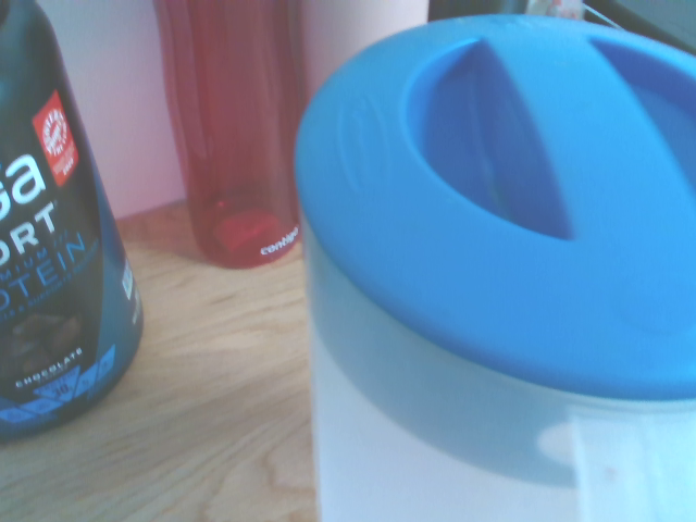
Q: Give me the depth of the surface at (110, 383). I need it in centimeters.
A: Roughly 36.5 cm from the viewpoint.
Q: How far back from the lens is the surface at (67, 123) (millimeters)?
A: 284 mm from the camera.
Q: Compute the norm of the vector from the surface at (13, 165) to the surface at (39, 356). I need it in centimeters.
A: Looks like 10.3 cm.
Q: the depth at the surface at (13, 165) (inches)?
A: Looks like 10.1 in.
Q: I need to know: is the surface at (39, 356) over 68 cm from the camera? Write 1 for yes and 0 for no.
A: 0
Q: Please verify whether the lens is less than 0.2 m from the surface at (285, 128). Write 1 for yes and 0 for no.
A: 0
